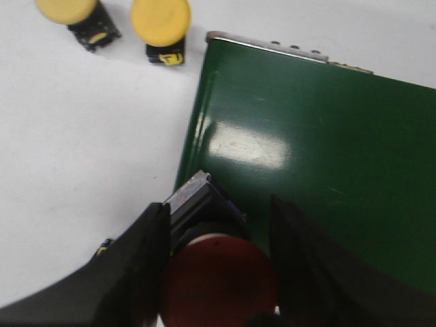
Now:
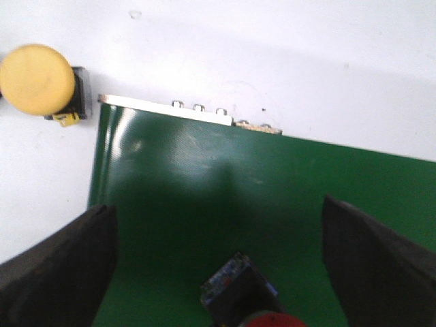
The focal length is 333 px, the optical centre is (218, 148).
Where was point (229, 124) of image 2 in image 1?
[323, 62]
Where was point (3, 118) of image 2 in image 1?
[110, 61]
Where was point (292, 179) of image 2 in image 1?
[381, 121]
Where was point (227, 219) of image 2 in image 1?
[316, 154]
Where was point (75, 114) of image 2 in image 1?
[179, 54]
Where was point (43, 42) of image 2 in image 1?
out of view
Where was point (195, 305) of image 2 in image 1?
hidden
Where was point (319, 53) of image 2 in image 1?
[405, 12]
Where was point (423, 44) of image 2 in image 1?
out of view
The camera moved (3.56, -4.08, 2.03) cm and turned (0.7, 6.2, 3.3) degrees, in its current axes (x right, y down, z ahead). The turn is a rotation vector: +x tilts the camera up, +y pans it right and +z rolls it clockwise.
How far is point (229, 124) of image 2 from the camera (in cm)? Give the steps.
In image 1: (323, 62)
Lens distortion: small
Without the rotation = (323, 62) rotated by (-0.7, -6.2, -3.3) degrees = (280, 64)
Parallax in y = 64 − 124 = -60 px
Pixels from centre = 64 − 148 = -84 px
Depth = (focal length × move down − pixels from centre × move ahead) ÷ parallax = (333 × (-4.08) − (-84) × 2.03) ÷ (-60) = (-1358.64 − (-170.52)) ÷ (-60) = -1188.12 ÷ (-60) = 19.8 cm
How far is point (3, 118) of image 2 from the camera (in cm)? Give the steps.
In image 1: (110, 61)
Lens distortion: small
Without the rotation = (110, 61) rotated by (-0.7, -6.2, -3.3) degrees = (64, 69)
Parallax in x = 64 − 3 = 61 px
Pixels from centre = 64 − 218 = -154 px
Depth = (focal length × move right − pixels from centre × move ahead) ÷ parallax = (333 × 3.56 − (-154) × 2.03) ÷ 61 = (1185.48 − (-312.62)) ÷ 61 = 1498.1 ÷ 61 = 24.6 cm
